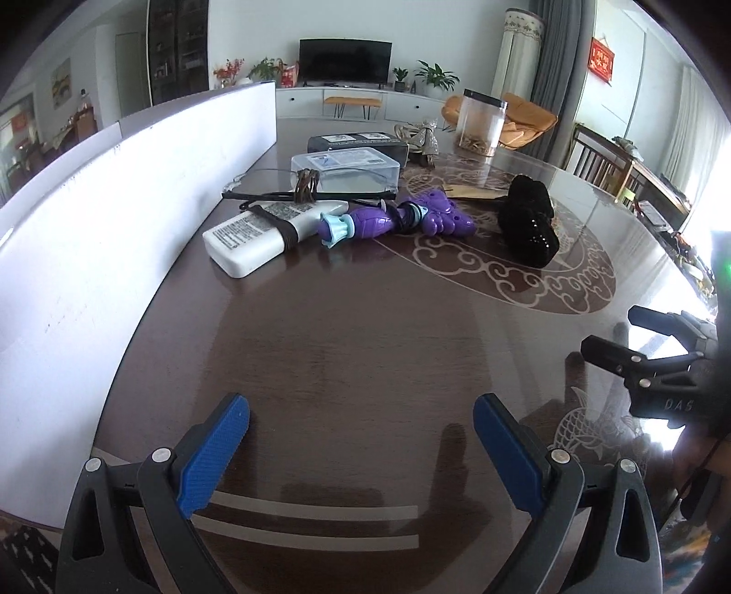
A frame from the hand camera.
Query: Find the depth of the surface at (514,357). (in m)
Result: Estimated at 0.145 m.
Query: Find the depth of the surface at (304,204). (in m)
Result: Estimated at 0.191 m.
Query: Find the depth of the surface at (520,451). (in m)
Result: Estimated at 0.070 m.
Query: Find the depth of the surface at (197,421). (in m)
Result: Estimated at 0.108 m.
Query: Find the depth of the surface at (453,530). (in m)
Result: Estimated at 0.087 m.
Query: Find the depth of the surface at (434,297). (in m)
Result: Estimated at 0.169 m.
